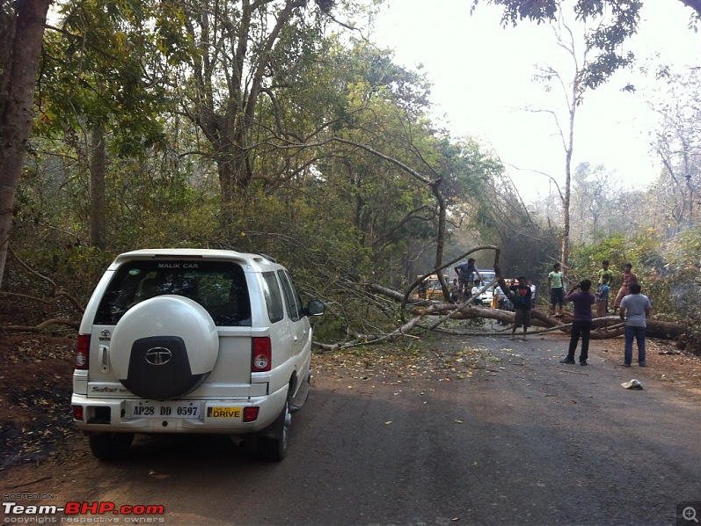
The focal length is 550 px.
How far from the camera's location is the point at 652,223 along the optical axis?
32.0m

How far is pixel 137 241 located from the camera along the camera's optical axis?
10.2m

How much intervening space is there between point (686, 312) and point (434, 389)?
7876 millimetres

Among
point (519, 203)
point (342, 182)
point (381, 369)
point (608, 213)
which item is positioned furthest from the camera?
point (608, 213)

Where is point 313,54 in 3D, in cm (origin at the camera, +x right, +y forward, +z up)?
(-92, 1387, 521)

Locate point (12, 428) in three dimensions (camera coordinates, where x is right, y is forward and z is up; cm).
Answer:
(-349, 573, -171)

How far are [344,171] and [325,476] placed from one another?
17.6 metres

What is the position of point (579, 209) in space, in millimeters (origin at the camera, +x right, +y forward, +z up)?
(23839, 57763, 5550)

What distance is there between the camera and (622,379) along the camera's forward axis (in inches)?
357

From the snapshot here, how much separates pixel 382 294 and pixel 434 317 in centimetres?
161

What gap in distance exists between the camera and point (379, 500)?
4223 millimetres

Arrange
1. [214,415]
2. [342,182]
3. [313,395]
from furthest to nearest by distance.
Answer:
1. [342,182]
2. [313,395]
3. [214,415]

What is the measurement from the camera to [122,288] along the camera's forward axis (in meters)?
4.77

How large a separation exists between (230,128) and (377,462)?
1021 centimetres

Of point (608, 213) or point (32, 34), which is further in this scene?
point (608, 213)

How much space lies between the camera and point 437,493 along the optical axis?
14.3ft

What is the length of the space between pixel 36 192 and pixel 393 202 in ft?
57.1

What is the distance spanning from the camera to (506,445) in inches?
219

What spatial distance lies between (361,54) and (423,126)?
666 centimetres

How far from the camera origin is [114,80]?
8299mm

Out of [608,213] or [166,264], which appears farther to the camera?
[608,213]

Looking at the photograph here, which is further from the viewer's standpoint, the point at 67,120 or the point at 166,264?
the point at 67,120

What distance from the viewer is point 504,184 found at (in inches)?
1148
